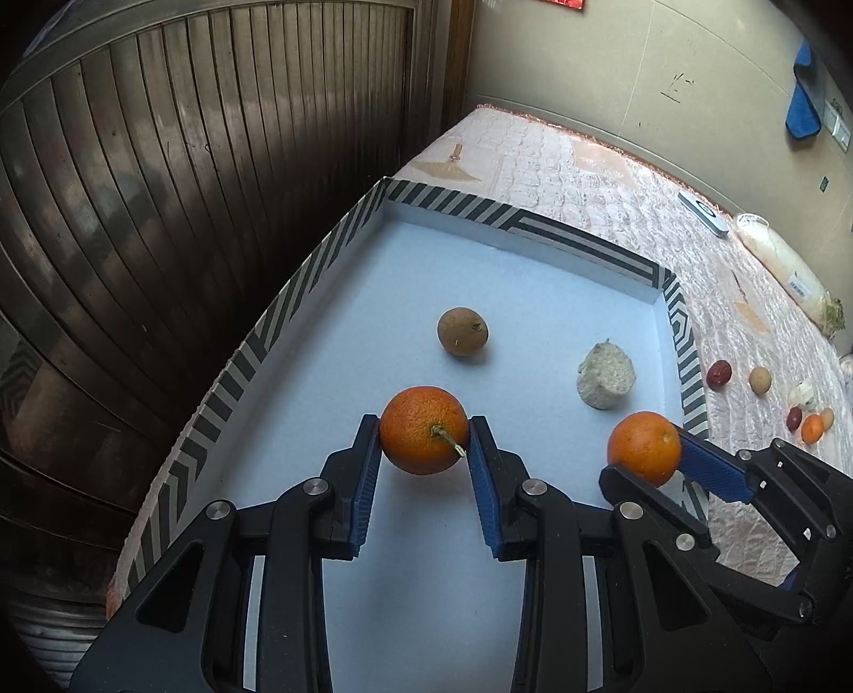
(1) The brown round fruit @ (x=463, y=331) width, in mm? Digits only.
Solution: 24
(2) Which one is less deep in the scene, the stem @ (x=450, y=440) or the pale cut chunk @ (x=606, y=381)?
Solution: stem
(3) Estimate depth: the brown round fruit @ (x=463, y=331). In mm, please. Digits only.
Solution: 157
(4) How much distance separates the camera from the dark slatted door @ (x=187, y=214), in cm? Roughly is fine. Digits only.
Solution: 19
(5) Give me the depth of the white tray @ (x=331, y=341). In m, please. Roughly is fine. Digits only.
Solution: 0.17
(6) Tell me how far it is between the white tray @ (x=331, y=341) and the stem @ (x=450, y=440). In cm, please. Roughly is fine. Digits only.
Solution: 10
